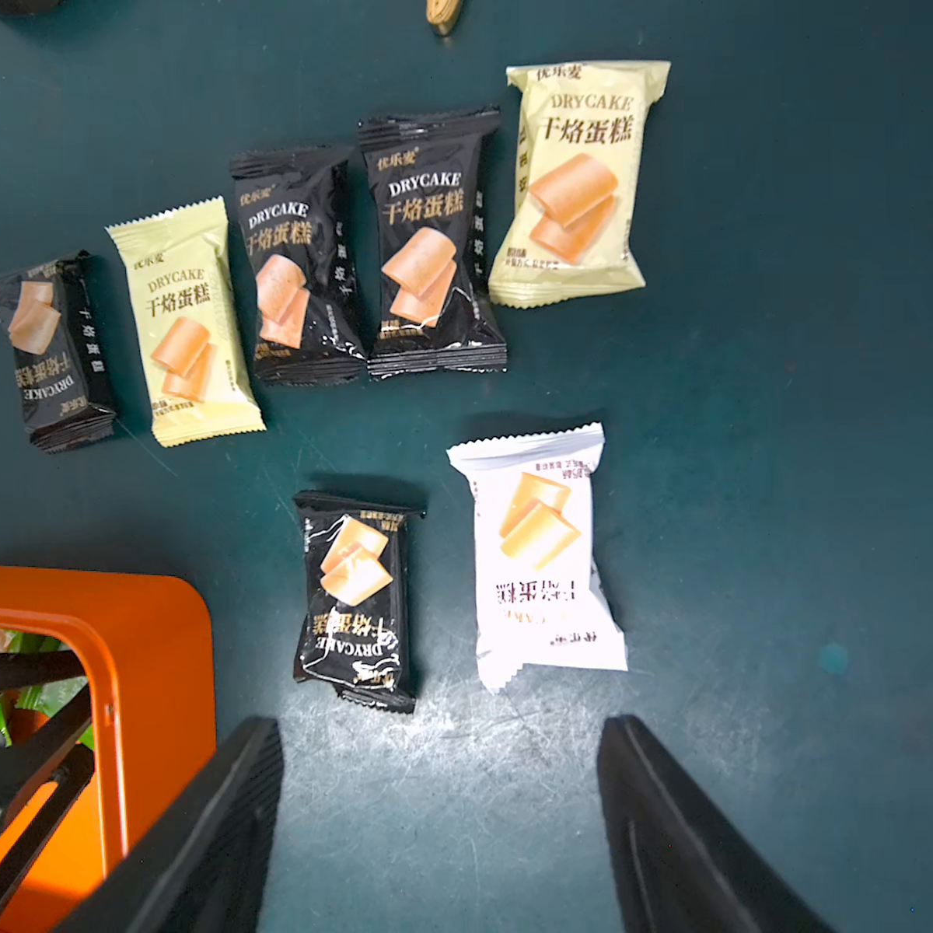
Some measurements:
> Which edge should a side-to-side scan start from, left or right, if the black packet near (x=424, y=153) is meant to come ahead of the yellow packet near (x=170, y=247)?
right
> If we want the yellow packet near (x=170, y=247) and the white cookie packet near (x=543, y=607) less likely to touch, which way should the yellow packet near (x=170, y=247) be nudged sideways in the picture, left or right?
left
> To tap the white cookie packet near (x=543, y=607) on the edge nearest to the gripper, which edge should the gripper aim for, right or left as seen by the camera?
left
